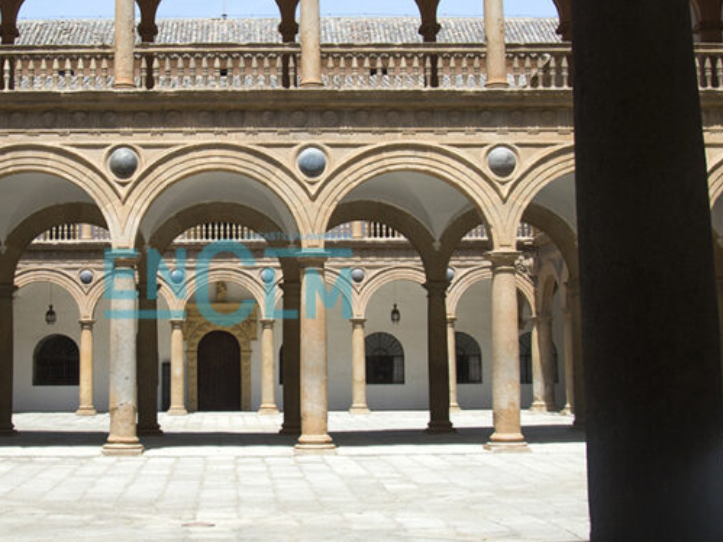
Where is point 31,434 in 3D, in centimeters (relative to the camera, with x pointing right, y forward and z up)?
(-602, 2027, -298)

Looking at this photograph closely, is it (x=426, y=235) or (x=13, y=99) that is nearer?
(x=13, y=99)

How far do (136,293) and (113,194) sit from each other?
169cm

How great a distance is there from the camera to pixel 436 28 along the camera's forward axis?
2008 centimetres

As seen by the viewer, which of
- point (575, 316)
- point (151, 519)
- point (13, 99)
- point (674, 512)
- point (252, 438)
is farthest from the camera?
point (575, 316)

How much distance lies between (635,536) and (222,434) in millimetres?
17803

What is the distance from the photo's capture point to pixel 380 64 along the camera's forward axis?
16347 mm

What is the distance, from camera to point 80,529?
27.1 ft

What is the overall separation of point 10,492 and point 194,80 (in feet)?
23.5

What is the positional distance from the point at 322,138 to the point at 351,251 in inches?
611

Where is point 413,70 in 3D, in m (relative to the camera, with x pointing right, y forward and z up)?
(0.73, 16.33, 2.88)

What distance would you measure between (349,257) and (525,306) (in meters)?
5.44

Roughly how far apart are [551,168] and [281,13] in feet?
21.0

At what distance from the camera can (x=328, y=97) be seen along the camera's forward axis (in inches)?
619

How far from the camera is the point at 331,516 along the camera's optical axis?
30.0 ft

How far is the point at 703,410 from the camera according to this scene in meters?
3.26

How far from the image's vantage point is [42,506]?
31.6ft

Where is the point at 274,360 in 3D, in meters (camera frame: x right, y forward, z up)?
(-2.35, 30.34, -2.37)

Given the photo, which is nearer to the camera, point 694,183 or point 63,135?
point 694,183

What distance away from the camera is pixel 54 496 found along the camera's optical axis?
1041 cm

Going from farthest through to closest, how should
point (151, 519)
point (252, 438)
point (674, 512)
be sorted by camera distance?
point (252, 438), point (151, 519), point (674, 512)

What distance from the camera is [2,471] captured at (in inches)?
506

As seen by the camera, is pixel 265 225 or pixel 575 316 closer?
pixel 265 225
